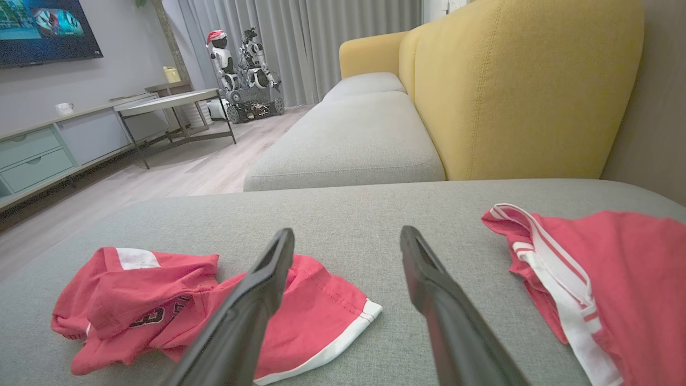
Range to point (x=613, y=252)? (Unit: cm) 22.9 centimetres
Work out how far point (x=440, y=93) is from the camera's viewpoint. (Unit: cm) 75.1 centimetres
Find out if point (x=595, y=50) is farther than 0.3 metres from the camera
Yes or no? Yes
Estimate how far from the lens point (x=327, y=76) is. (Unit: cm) 356.3 centimetres
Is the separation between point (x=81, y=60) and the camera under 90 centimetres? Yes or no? No
